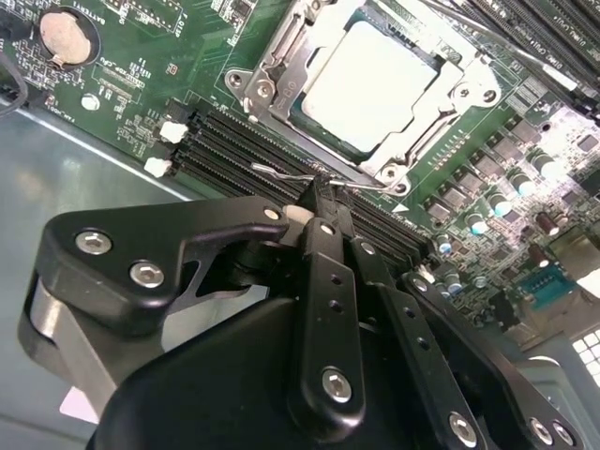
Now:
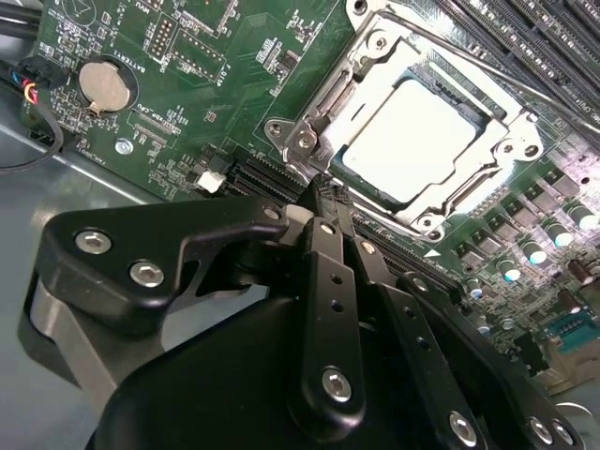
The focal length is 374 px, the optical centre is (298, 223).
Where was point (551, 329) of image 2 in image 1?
[524, 287]
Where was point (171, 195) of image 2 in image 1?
[140, 152]
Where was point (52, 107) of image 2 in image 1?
[18, 62]
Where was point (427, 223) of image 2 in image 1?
[391, 174]
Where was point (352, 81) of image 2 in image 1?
[305, 25]
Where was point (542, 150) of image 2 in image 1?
[500, 95]
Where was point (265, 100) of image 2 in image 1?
[224, 50]
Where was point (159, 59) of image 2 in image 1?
[118, 10]
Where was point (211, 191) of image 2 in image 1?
[174, 142]
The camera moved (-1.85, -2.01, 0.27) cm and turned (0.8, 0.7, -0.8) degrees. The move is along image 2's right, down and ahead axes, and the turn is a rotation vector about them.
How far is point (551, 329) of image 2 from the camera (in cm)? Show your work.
In image 1: (524, 287)
Lens distortion: small
With the camera's turn undone = (524, 287) rotated by (-0.8, -0.7, 0.8) degrees = (517, 295)
Shift in x = 517 - 551 = -34 px
Pixels from centre = 517 - 298 = 219 px
Depth = (focal length * move right - pixels from centre * move ahead) / shift = (374 * (-1.85) - 219 * 0.27) / (-34) = (-691.9 - 59.13) / (-34) = -751.03 / (-34) = 22.1 cm
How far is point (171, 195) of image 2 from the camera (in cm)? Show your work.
In image 1: (140, 152)
Lens distortion: small
With the camera's turn undone = (140, 152) rotated by (-0.8, -0.7, 0.8) degrees = (136, 155)
Shift in y = 155 - 195 = -40 px
Pixels from centre = 155 - 223 = -68 px
Depth = (focal length * move down - pixels from centre * move ahead) / shift = (374 * (-2.01) - (-68) * 0.27) / (-40) = (-751.74 - (-18.36)) / (-40) = -733.38 / (-40) = 18.3 cm
